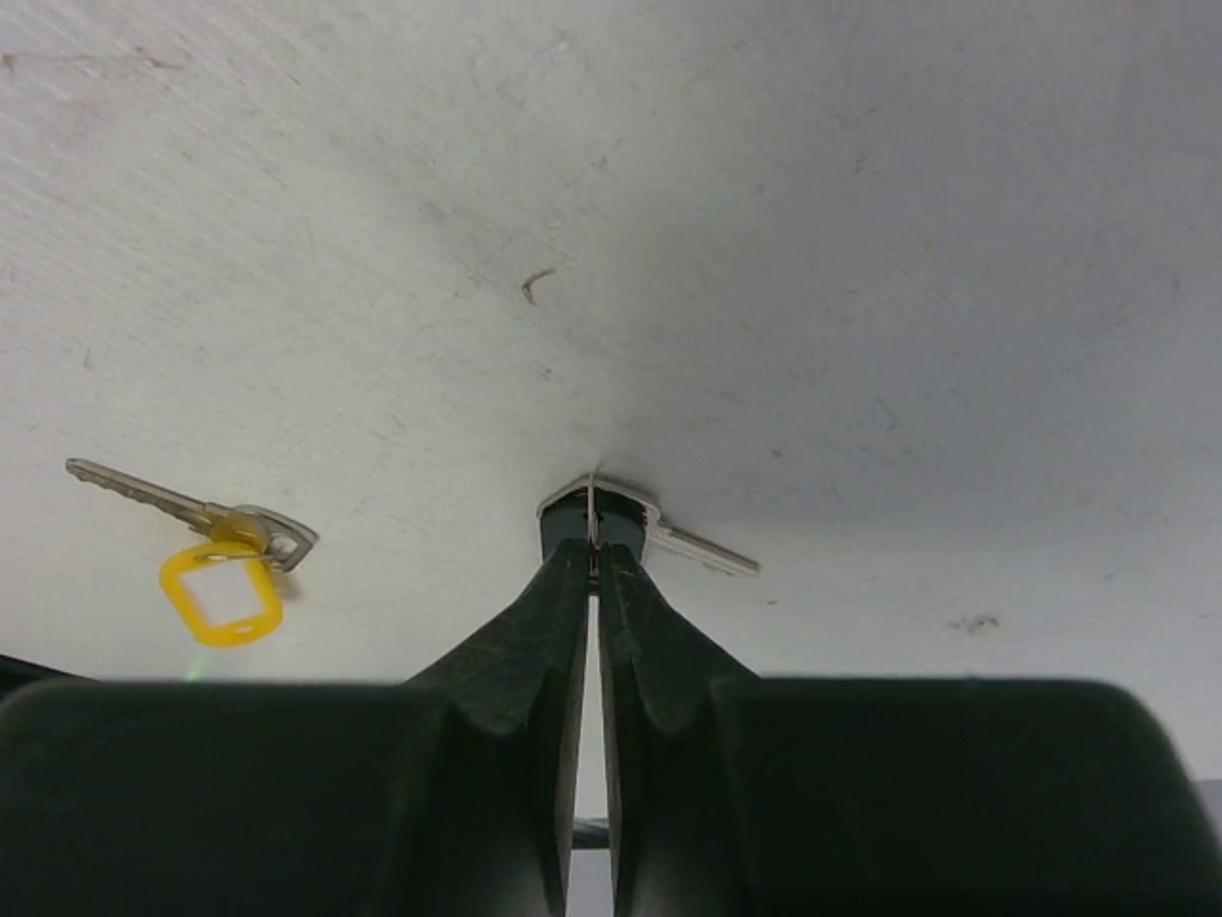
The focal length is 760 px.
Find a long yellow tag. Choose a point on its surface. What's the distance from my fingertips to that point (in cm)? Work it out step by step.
Where the fingertips would meet: pixel (592, 550), depth ≈ 14.9 cm
Long yellow tag: pixel (226, 600), depth ≈ 19.3 cm
Ahead = object depth - fingertip depth = 19.3 - 14.9 = 4.4 cm
Right of the fingertips ≈ -9.6 cm
Down from the fingertips ≈ 1.9 cm
Distance = √(ahead² + right² + down²) = √(4.4² + (-9.6)² + 1.9²) = 10.7 cm
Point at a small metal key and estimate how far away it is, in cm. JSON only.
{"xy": [277, 535], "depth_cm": 18.2}
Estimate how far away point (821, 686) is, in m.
0.033
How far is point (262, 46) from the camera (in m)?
0.081
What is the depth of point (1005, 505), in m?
0.145
